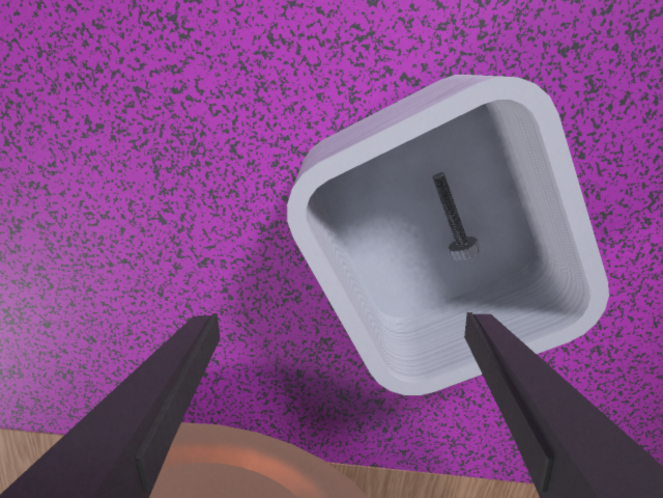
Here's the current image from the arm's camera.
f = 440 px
> Compute the norm of the vector from the bin located at (407, 234) to the bolt located at (461, 242).
0.026 m
> How far into the scene is the bolt located at (461, 242), counting from the camera?
0.211 m
> Which is nearer in depth, pixel (569, 338) or the bin located at (407, 234)?
pixel (569, 338)
